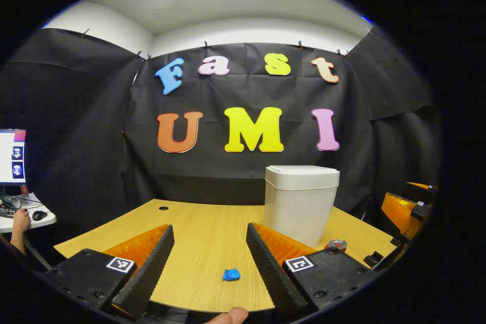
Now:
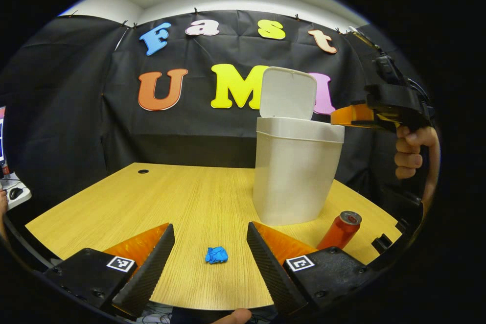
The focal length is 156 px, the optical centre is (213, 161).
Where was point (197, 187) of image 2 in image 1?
[214, 224]
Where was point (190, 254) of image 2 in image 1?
[210, 274]
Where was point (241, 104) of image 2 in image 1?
[251, 148]
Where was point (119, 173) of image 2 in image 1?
[141, 209]
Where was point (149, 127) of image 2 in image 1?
[168, 168]
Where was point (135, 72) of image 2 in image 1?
[153, 111]
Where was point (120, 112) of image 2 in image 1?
[140, 151]
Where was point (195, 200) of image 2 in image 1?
[213, 236]
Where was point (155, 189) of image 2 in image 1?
[177, 226]
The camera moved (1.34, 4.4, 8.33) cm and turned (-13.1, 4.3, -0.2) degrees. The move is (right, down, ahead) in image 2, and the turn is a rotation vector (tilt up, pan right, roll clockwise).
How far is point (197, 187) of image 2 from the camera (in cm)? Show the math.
In image 1: (214, 224)
Lens distortion: too large to triangulate
Depth ≈ 51.2 cm
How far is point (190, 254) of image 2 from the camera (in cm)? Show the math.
In image 1: (210, 274)
Lens distortion: too large to triangulate
Depth ≈ 23.2 cm
